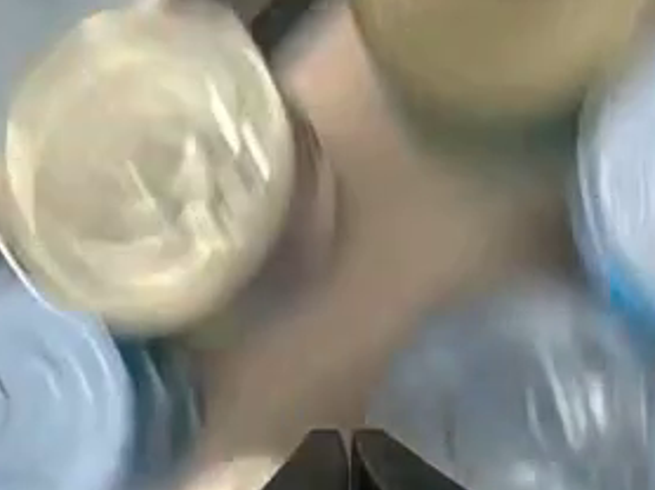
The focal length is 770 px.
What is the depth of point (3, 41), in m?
1.318
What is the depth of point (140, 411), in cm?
21.8
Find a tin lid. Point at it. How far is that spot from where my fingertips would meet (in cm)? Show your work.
Where the fingertips would meet: at (348, 461), depth ≈ 11.0 cm
Tin lid: at (137, 203), depth ≈ 18.9 cm
Ahead = object depth - fingertip depth = 18.9 - 11.0 = 7.9 cm
Right of the fingertips ≈ -4.5 cm
Down from the fingertips ≈ -5.0 cm
Straight-line distance = √(ahead² + right² + down²) = √(7.9² + (-4.5)² + (-5.0)²) = 10.4 cm
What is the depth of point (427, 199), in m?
0.257
